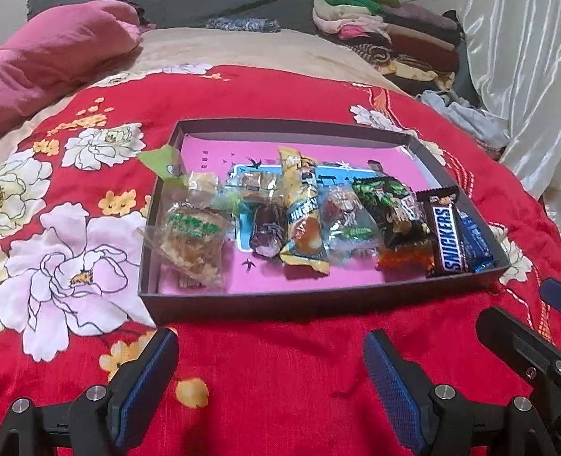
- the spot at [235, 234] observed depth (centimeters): 23
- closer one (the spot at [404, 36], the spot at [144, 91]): spot at [144, 91]
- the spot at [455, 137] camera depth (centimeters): 48
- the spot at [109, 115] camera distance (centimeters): 36
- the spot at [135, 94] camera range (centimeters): 42
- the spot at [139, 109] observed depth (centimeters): 37
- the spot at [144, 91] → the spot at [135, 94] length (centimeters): 2
